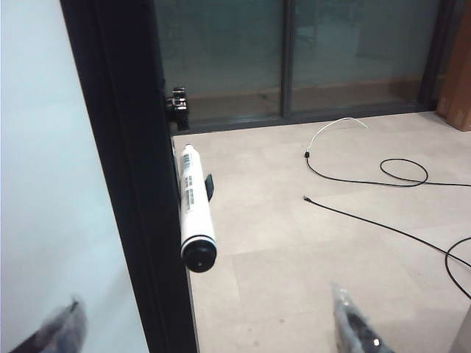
<question>Is the pen still farther away than 5 inches along the line the tool tip is pointing? Return a boolean.</question>
<answer>False</answer>
<question>how far left or right do the fingers have to go to be in line with the pen
Measure in inches. Tell me briefly.</question>
<answer>Probably 0.7 inches to the left.</answer>
